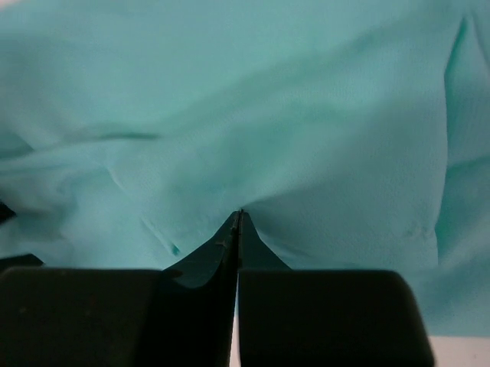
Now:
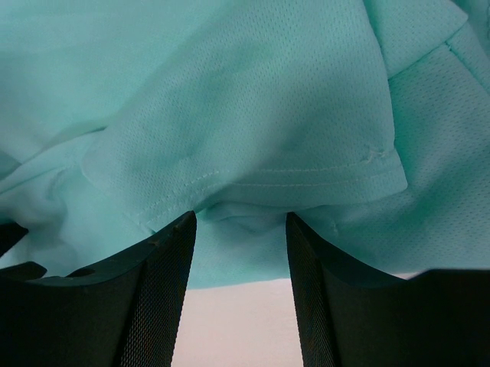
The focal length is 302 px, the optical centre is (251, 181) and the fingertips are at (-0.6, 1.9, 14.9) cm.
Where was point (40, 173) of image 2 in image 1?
[57, 165]
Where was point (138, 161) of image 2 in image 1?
[181, 180]
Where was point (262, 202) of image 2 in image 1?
[298, 247]
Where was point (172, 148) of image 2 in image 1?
[219, 176]
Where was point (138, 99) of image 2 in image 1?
[195, 122]
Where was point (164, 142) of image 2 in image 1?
[213, 169]
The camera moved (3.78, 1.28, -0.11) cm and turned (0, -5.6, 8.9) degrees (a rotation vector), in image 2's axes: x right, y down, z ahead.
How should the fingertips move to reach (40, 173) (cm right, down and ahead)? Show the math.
Match in image 1: (57, 165)
Lens distortion: small
Corrected for the turn = (57, 165) rotated by (0, 5.6, -8.9) degrees = (96, 192)
Disparity in x = 96 - 40 = 56 px
Pixels from centre = 96 - 251 = -155 px
Depth = (focal length · move right - pixels from centre · move ahead) / disparity = (302 · 3.78 - (-155) · (-0.11)) / 56 = (1141.56 - 17.05) / 56 = 1124.51 / 56 = 20.1 cm
Right of the camera ≈ -14.3 cm
Down from the camera ≈ -0.5 cm
From the fingertips = (right, down, depth) - fingertips = (-14.3, -0.5, 20.1) - (-0.6, 1.9, 14.9) = (-13.7, -2.4, 5.2) cm
Would closing now pinch that exact spot? no
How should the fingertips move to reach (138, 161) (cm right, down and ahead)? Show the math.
Match in image 1: (181, 180)
Lens distortion: small
Corrected for the turn = (181, 180) rotated by (0, 5.6, -8.9) degrees = (212, 188)
Disparity in x = 212 - 138 = 74 px
Pixels from centre = 212 - 251 = -39 px
Depth = (focal length · move right - pixels from centre · move ahead) / disparity = (302 · 3.78 - (-39) · (-0.11)) / 74 = (1141.56 - 4.29) / 74 = 1137.27 / 74 = 15.4 cm
Right of the camera = (x - centre x) · depth / focal length = (138 - 251) · 15.4 / 302 = -5.8 cm
Down from the camera = (y - centre y) · depth / focal length = (161 - 181) · 15.4 / 302 = -1.0 cm
From the fingertips = (right, down, depth) - fingertips = (-5.8, -1.0, 15.4) - (-0.6, 1.9, 14.9) = (-5.2, -2.9, 0.5) cm
Would closing now pinch that exact spot? no
